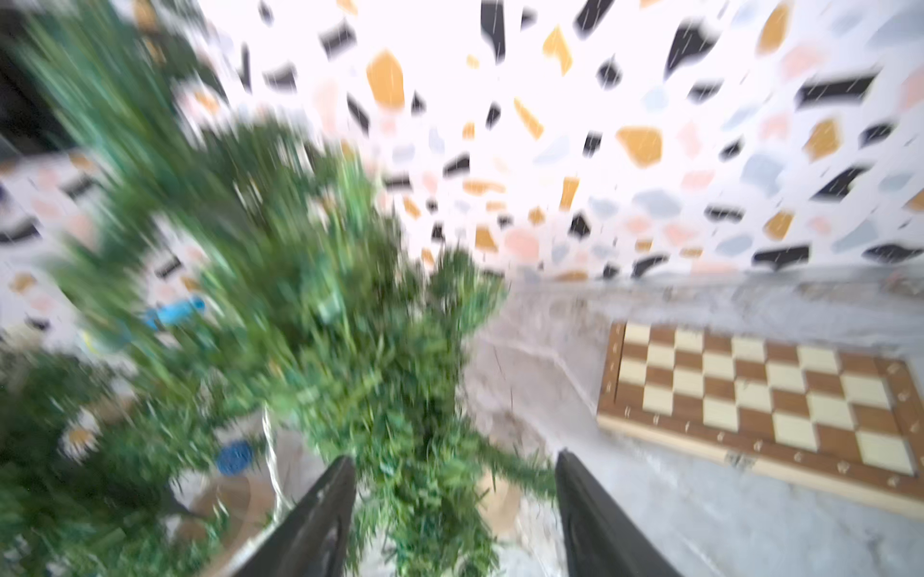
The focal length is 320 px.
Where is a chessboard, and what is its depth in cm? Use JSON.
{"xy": [810, 415], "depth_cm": 28.7}
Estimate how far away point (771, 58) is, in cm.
30.2
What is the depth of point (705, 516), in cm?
29.0
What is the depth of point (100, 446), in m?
0.299
